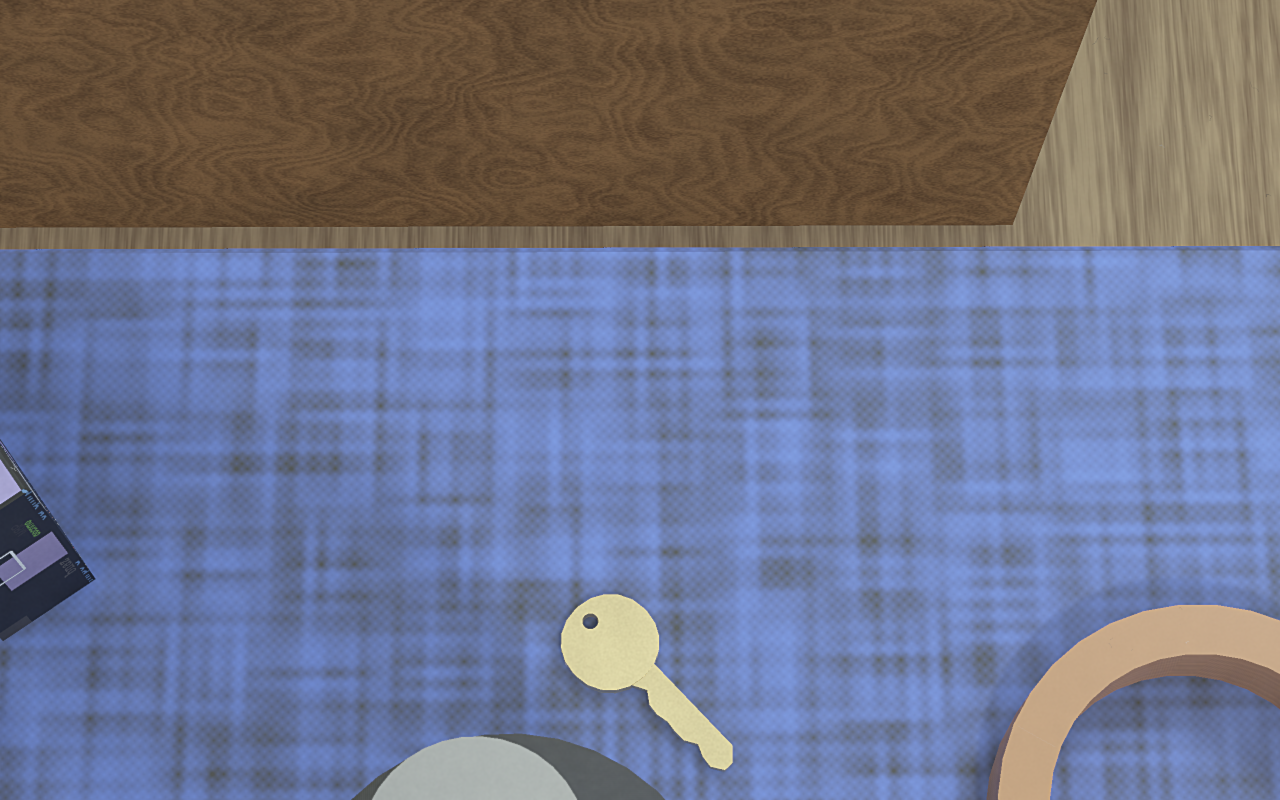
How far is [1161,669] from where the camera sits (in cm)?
65.8

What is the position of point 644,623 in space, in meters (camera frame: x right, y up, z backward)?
(0.001, -0.055, -0.667)

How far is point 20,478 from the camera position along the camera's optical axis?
59.7 cm

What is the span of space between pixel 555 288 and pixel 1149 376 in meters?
0.154

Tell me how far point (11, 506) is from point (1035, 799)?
0.245 m

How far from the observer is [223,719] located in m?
0.663

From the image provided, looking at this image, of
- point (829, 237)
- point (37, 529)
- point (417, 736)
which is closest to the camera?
point (37, 529)

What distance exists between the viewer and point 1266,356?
0.694m

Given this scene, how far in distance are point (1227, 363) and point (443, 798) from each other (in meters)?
0.387

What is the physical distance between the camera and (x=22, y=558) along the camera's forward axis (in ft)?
2.063

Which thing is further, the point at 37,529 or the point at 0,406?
the point at 0,406

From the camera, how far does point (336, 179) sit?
157.1 centimetres

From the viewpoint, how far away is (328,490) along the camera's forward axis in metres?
0.681

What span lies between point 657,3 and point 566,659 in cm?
74.3

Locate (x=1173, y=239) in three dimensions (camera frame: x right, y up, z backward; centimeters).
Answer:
(32.4, 9.7, -164.4)

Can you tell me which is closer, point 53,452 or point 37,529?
point 37,529

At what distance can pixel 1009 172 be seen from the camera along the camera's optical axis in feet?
5.144
